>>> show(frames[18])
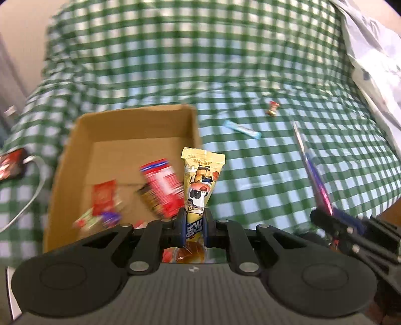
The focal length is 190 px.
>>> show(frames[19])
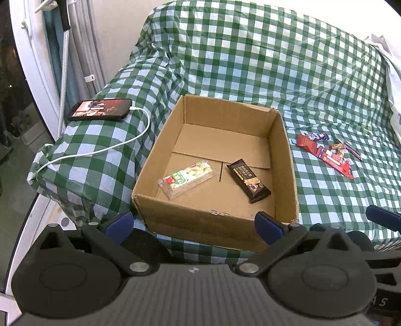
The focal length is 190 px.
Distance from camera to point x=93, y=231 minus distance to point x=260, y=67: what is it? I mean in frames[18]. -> Around -28.1 cm.
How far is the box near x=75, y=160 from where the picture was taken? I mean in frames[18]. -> Around 36.1 cm.
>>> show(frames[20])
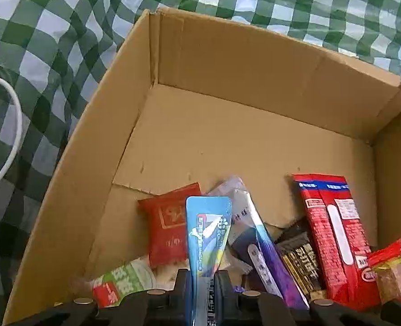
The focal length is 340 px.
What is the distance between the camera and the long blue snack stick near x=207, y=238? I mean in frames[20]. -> Around 15.9 cm.
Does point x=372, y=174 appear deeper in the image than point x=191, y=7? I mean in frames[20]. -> No.
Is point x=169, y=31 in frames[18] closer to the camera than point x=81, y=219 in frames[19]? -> No.
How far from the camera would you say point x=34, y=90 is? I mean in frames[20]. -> Around 25.7 cm.
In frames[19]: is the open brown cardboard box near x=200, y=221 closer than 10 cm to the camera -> No.
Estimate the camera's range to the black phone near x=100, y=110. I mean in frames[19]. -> Around 37.9 cm.
